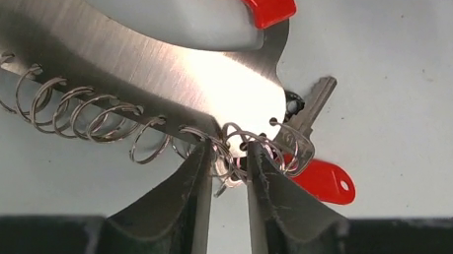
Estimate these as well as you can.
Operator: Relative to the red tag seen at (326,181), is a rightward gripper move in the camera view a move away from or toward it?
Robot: toward
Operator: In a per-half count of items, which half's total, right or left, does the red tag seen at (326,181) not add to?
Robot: left
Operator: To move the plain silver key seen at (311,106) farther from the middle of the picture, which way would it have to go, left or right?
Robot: right
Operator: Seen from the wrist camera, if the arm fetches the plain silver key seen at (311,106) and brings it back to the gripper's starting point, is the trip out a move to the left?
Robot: no
